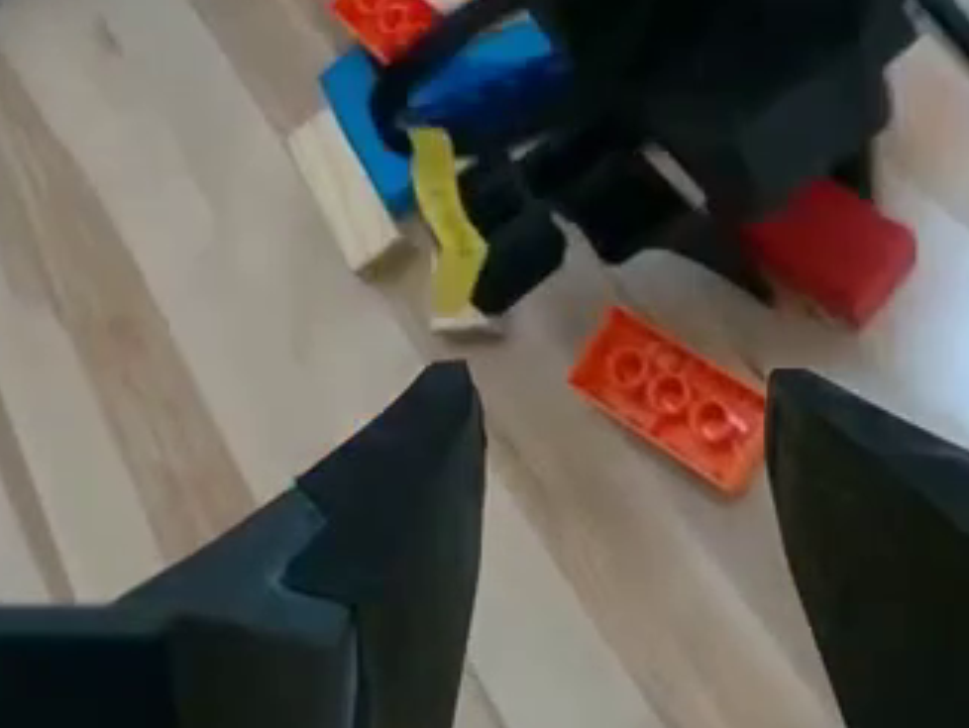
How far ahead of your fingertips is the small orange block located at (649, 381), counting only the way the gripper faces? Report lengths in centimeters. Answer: 18.4
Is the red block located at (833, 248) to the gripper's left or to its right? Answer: right
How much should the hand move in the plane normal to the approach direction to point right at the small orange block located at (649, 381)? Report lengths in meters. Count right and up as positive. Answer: 0.023, -0.098
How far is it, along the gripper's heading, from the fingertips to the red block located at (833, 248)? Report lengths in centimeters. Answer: 18.6
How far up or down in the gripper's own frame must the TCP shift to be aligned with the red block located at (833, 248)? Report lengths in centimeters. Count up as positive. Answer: -5.2
